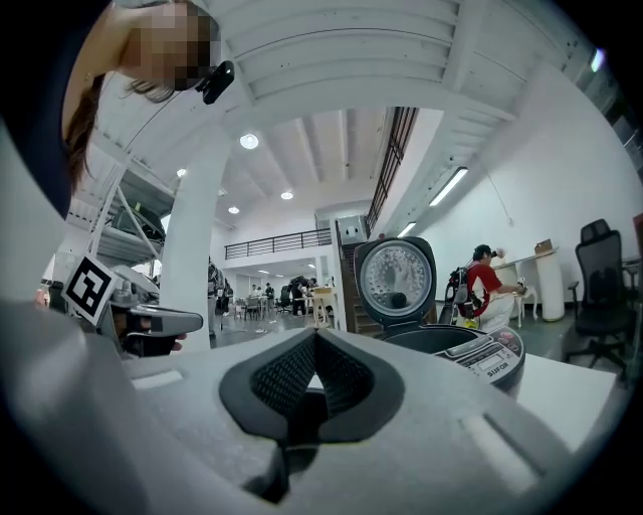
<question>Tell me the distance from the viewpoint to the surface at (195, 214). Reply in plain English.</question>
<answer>From the viewpoint of this photo, the surface at (195, 214) is 0.87 m away.</answer>
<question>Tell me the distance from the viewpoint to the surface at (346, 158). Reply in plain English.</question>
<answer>From the viewpoint of this photo, the surface at (346, 158) is 5.10 m away.</answer>
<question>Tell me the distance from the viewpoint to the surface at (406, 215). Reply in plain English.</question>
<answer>From the viewpoint of this photo, the surface at (406, 215) is 3.58 m away.</answer>
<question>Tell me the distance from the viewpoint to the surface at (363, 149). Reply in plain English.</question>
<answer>From the viewpoint of this photo, the surface at (363, 149) is 4.75 m away.</answer>
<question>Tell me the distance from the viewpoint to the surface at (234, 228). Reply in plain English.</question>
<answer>From the viewpoint of this photo, the surface at (234, 228) is 6.69 m away.</answer>
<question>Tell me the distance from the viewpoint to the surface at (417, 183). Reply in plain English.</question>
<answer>From the viewpoint of this photo, the surface at (417, 183) is 2.16 m away.</answer>
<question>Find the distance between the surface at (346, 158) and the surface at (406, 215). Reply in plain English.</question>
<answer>Taking depth into account, the surface at (346, 158) and the surface at (406, 215) are 3.26 m apart.</answer>
